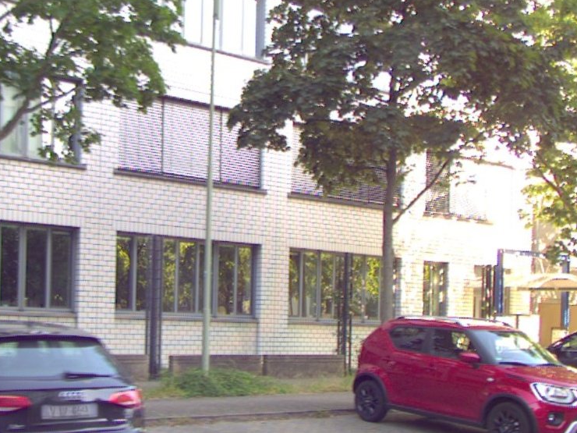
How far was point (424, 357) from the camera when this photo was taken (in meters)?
11.1

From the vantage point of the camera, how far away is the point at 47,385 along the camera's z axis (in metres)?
5.35

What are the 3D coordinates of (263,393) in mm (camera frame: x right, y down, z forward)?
(-443, 2976, 13433)

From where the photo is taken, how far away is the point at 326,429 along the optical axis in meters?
10.6

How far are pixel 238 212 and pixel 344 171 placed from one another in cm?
331

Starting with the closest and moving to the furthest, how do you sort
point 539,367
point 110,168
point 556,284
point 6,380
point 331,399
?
point 6,380, point 539,367, point 331,399, point 110,168, point 556,284

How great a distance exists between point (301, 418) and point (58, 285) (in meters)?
10.7

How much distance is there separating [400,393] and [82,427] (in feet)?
22.2

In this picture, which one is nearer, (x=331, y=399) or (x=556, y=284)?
(x=331, y=399)

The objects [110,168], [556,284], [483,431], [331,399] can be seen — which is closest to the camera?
[483,431]

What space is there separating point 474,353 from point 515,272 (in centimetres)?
1681

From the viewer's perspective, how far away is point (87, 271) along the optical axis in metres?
18.4

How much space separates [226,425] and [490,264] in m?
17.6

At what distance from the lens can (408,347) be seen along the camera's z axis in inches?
487

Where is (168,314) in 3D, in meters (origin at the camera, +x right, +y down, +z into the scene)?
(-3.12, 2.43, 19.90)

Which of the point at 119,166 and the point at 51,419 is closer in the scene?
the point at 51,419

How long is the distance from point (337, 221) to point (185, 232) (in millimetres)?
5487

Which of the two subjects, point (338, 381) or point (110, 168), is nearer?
point (338, 381)

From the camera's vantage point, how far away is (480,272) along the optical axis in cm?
2768

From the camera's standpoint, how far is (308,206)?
2326 centimetres

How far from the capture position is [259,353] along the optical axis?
1786 centimetres

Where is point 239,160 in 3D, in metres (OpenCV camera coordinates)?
(-1.40, -1.49, 22.01)

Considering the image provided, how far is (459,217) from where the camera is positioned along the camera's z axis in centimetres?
2763
